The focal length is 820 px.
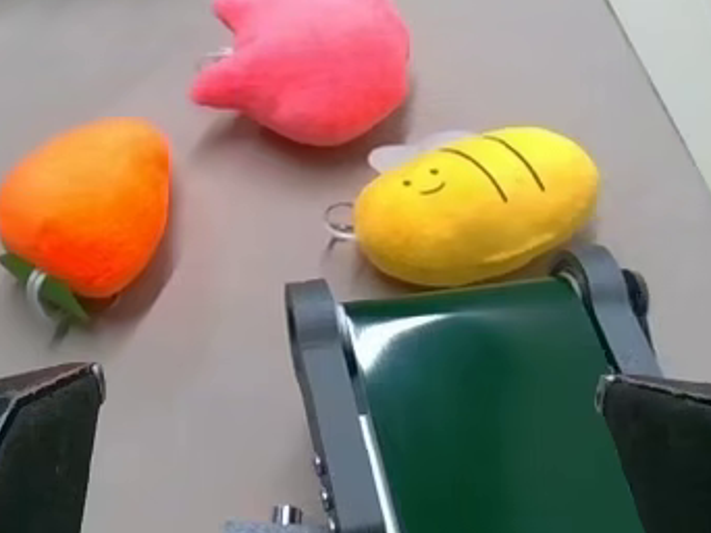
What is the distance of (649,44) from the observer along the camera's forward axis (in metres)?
0.46

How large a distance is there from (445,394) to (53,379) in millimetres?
182

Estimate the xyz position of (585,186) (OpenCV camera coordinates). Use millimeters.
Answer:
(91, -31, 340)

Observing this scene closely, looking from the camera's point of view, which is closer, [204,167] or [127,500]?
[127,500]

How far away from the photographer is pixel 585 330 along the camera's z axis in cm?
26.9

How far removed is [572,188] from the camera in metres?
0.34

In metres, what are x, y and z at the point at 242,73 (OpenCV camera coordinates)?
(-0.050, -0.083, 0.364)

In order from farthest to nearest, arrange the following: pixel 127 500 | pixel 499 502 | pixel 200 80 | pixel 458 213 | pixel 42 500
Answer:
pixel 200 80, pixel 458 213, pixel 127 500, pixel 499 502, pixel 42 500

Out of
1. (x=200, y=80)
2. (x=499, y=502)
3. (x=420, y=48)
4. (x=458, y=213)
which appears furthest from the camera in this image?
(x=420, y=48)

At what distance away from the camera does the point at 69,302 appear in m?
0.32

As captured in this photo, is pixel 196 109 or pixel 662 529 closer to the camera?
pixel 662 529

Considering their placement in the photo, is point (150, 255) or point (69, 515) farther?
point (150, 255)

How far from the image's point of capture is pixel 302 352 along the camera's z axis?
251 millimetres

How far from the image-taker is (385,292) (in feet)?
1.11

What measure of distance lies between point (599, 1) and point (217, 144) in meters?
0.24

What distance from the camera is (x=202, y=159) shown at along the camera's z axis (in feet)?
1.25

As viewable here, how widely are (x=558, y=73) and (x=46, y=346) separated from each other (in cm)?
28.6

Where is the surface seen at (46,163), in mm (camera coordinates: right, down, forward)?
(-122, -41, 323)

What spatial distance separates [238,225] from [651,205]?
0.613 ft

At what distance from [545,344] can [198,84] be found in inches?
7.71

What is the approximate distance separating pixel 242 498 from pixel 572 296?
0.13 m

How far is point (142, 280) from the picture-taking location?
0.34 meters

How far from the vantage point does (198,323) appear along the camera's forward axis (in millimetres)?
327
